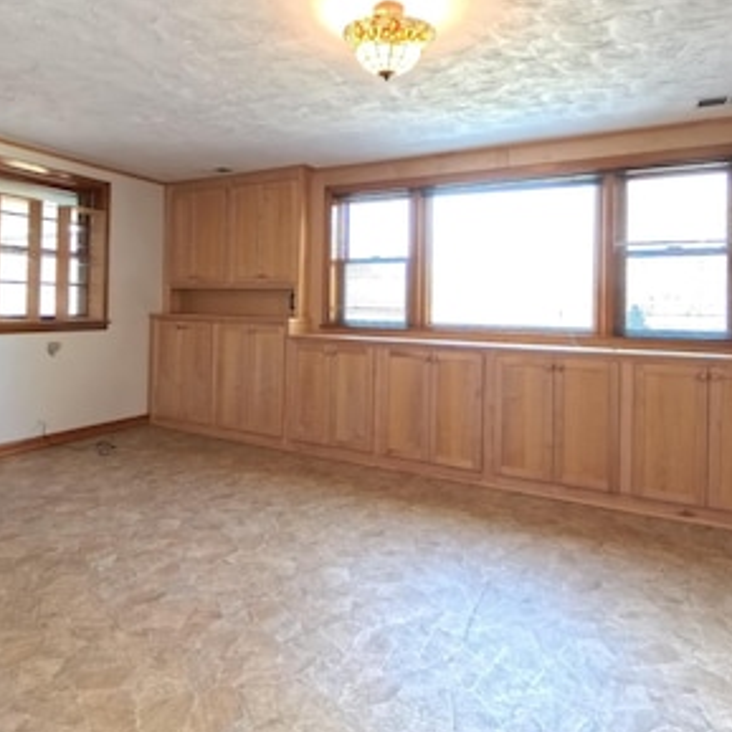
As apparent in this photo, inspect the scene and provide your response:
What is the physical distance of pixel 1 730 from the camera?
6.16 feet

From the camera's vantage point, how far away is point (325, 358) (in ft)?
16.9

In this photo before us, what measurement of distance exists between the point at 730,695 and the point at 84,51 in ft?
12.1

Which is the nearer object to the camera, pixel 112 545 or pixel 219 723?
pixel 219 723

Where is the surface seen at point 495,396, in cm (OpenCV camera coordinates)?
(87, 16, 442)

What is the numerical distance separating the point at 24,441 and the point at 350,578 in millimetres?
3370

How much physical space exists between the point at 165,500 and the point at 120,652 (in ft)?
5.67

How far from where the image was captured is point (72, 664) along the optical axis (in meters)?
2.21

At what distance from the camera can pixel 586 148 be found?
14.1 feet

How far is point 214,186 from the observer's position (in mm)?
5750

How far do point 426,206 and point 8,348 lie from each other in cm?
351

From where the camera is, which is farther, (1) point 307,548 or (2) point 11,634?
(1) point 307,548

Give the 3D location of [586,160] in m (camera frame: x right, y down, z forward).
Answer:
(1.51, -1.46, 4.30)

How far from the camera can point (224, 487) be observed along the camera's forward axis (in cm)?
428

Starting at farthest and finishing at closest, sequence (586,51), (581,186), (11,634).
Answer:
1. (581,186)
2. (586,51)
3. (11,634)

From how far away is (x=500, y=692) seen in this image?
218 cm

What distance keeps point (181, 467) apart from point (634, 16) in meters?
4.01

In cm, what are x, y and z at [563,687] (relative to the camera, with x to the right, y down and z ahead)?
(64, 103, 223)

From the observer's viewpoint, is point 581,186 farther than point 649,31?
Yes

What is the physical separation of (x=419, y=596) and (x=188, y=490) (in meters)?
1.96

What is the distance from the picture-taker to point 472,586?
2.95 m

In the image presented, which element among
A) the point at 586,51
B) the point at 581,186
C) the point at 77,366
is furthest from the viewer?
the point at 77,366

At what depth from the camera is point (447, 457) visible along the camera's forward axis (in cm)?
462
